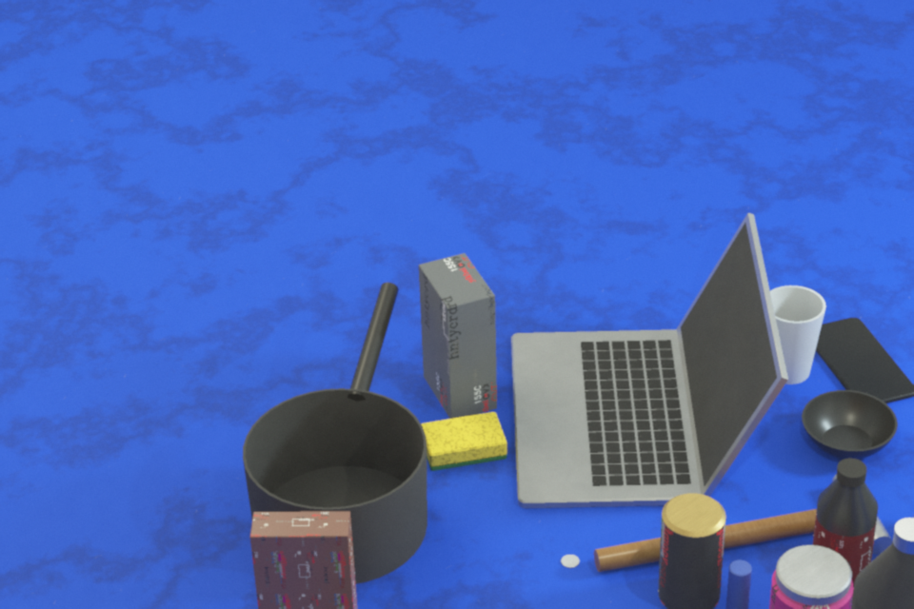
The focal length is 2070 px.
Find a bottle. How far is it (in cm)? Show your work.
Position in the image: (847, 516)
Opposite edges: (815, 518), (875, 525)
Apparent size = sqrt((875 - 815)**2 + (525 - 518)**2) = 60 px
True size ~ 6.1 cm
Depth = focal length * true size / apparent size = 2070 * 6.1 / 60 = 210.4 cm
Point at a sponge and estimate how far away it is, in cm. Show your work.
Position in the image: (465, 441)
Opposite edges: (427, 447), (504, 434)
Apparent size = sqrt((504 - 427)**2 + (447 - 434)**2) = 78 px
True size ~ 9.1 cm
Depth = focal length * true size / apparent size = 2070 * 9.1 / 78 = 241.5 cm
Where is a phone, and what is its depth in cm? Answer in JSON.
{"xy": [862, 361], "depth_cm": 251.1}
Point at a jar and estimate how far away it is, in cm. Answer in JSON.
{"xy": [811, 579], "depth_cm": 206.9}
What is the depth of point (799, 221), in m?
2.764
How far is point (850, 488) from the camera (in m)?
2.122
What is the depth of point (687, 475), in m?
2.347
